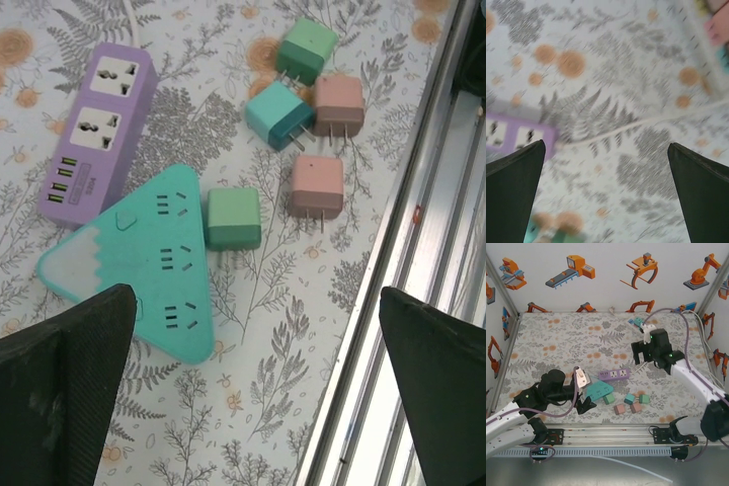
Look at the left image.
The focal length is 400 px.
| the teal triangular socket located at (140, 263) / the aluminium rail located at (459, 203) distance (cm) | 27.3 |
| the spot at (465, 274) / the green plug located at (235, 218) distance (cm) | 19.8 |
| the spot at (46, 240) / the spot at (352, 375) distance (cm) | 26.9 |
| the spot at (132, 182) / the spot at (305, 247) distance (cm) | 15.7 |
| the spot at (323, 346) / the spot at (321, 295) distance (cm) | 4.1 |
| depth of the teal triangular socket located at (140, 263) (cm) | 28.5 |
